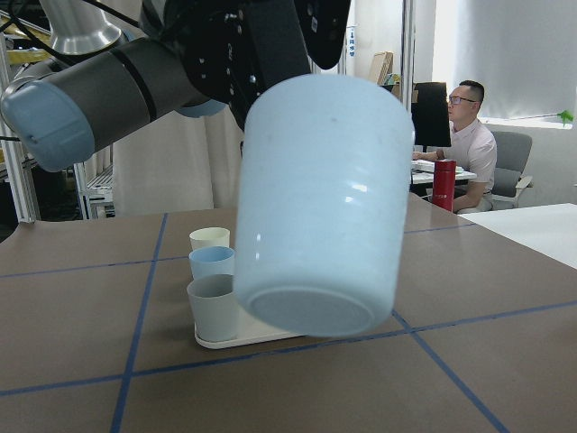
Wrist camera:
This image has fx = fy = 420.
estimated depth of the point at 455,409 ... 18 inches
depth excess of the point at 498,330 over the point at 326,45 ... 10 inches
the point at 91,415 z-depth ... 19 inches
the point at 87,262 camera distance ... 36 inches
